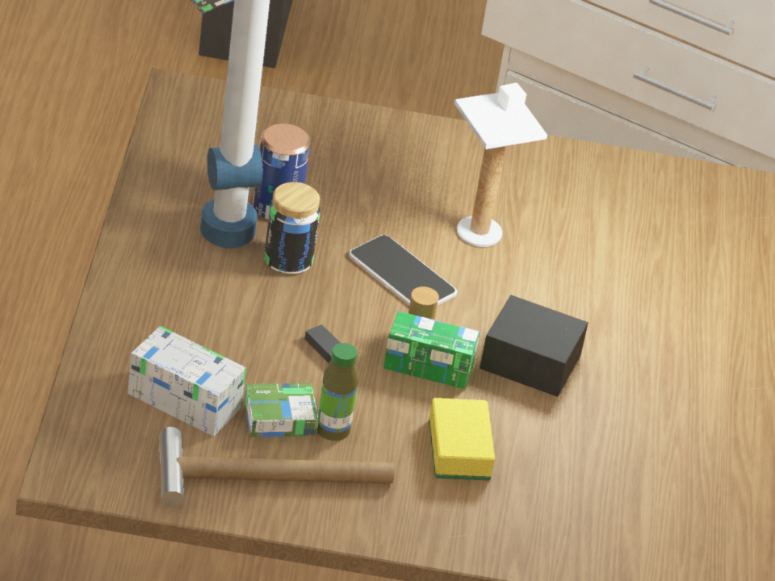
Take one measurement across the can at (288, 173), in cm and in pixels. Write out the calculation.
True size ~ 5.8 cm
Edges: (262, 170), (305, 175)
Apparent size = sqrt((305 - 262)**2 + (175 - 170)**2) = 43 px
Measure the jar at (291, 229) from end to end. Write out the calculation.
True size ~ 12.2 cm
Edges: (286, 273), (298, 182)
Apparent size = sqrt((298 - 286)**2 + (273 - 182)**2) = 92 px
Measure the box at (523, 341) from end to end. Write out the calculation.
True size ~ 12.1 cm
Edges: (489, 329), (577, 361)
Apparent size = sqrt((577 - 489)**2 + (361 - 329)**2) = 94 px
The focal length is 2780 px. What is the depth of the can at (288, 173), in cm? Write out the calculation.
Distance from the camera = focal length * true size / apparent size = 2780 * 5.8 / 43 = 375.0 cm
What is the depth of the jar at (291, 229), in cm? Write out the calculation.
Distance from the camera = focal length * true size / apparent size = 2780 * 12.2 / 92 = 368.7 cm
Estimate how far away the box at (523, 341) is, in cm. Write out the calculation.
Distance from the camera = focal length * true size / apparent size = 2780 * 12.1 / 94 = 357.9 cm
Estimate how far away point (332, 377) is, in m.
3.361
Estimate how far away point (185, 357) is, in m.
3.400
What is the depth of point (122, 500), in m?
3.297
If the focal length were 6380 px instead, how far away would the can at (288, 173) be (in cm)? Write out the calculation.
Distance from the camera = focal length * true size / apparent size = 6380 * 5.8 / 43 = 860.6 cm
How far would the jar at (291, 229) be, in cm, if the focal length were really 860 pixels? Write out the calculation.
Distance from the camera = focal length * true size / apparent size = 860 * 12.2 / 92 = 114.0 cm
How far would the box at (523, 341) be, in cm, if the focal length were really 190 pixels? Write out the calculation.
Distance from the camera = focal length * true size / apparent size = 190 * 12.1 / 94 = 24.5 cm
